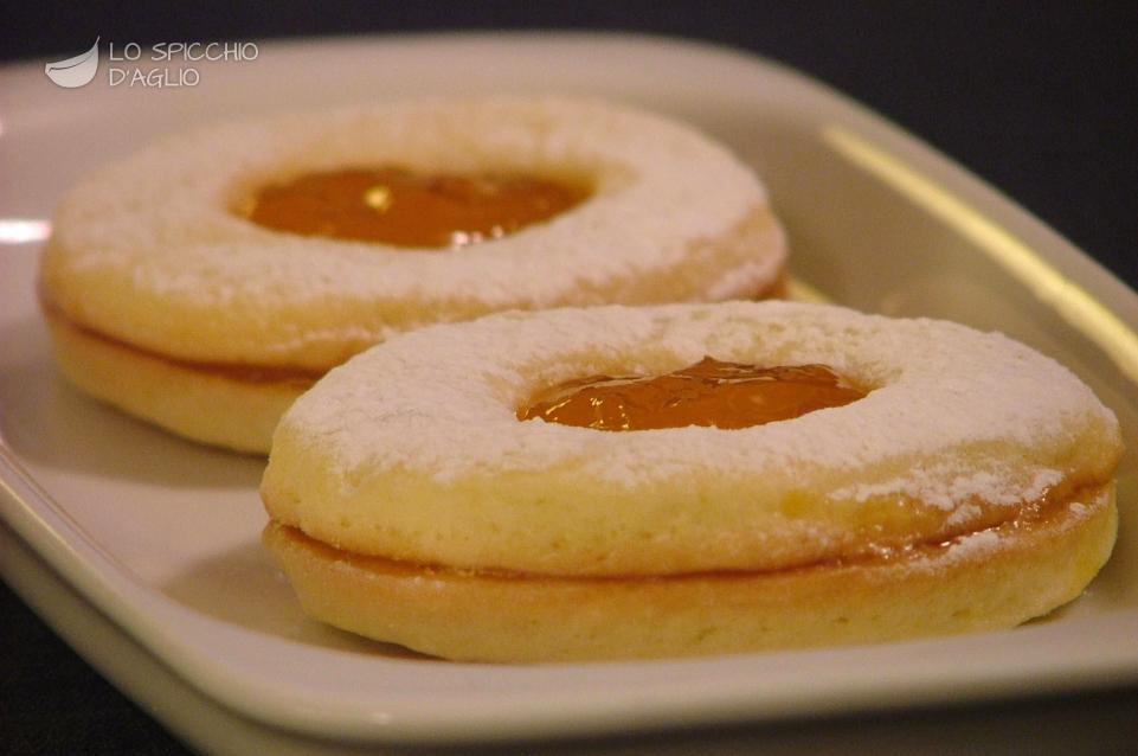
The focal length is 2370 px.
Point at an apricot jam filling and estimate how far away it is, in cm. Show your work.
Location: (693, 397)
Opposite edges: (518, 411), (866, 392)
Size in pixels = √((866 − 518)² + (411 − 392)²) = 349 px
Actual size ≈ 3.0 cm
Distance = focal length × actual size ÷ size in pixels = 2370 × 3.0 ÷ 349 = 20.4 cm
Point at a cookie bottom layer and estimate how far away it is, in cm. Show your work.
Location: (707, 602)
Opposite edges: (310, 614), (1092, 578)
Size in pixels = √((1092 − 310)² + (614 − 578)²) = 783 px
Actual size ≈ 6.3 cm
Distance = focal length × actual size ÷ size in pixels = 2370 × 6.3 ÷ 783 = 19.1 cm
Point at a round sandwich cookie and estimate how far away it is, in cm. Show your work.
Location: (688, 485)
Opposite edges: (262, 497), (1114, 467)
Size in pixels = √((1114 − 262)² + (497 − 467)²) = 853 px
Actual size ≈ 7.0 cm
Distance = focal length × actual size ÷ size in pixels = 2370 × 7.0 ÷ 853 = 19.4 cm
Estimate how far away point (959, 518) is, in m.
0.192
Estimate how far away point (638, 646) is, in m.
0.189
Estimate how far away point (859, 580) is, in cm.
18.9
